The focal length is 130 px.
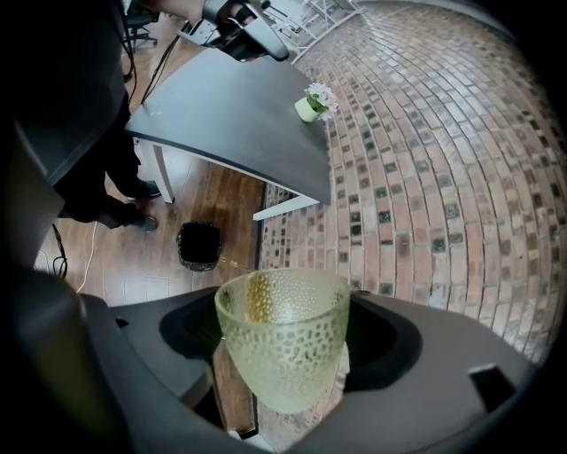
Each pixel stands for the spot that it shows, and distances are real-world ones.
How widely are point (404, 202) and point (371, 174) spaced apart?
18.5 cm

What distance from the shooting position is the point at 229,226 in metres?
1.08

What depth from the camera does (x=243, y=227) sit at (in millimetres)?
1152

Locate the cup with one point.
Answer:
(283, 338)

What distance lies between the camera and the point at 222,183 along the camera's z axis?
1089 mm

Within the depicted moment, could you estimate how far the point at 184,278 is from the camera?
0.83 metres

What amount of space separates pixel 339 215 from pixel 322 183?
17.8 cm

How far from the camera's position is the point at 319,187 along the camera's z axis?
0.60 m

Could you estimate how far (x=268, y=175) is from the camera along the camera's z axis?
0.43 meters

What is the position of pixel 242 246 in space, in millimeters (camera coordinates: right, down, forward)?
(-357, 195, 1124)

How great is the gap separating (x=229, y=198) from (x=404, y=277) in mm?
1235

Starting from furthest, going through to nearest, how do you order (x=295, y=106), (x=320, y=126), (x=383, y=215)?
(x=320, y=126) > (x=295, y=106) > (x=383, y=215)

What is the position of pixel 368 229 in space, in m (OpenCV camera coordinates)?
(0.335, 0.022, 0.481)

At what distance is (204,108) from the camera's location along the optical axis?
0.30 meters

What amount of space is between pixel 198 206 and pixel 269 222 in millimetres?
594

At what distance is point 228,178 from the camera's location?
112.1 centimetres

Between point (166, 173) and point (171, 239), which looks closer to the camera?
point (166, 173)

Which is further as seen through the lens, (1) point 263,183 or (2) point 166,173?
(1) point 263,183
